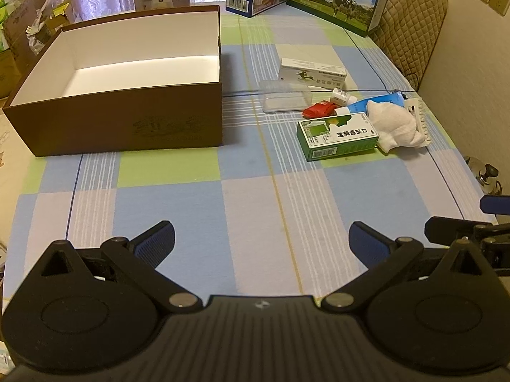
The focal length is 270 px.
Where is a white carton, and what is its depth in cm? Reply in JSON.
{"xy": [315, 74], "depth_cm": 47.5}
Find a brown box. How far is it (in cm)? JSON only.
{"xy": [130, 81], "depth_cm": 45.9}
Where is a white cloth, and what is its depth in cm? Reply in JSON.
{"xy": [393, 122], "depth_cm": 37.5}
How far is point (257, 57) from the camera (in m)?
0.538
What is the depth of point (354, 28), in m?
0.658
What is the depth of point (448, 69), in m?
0.847
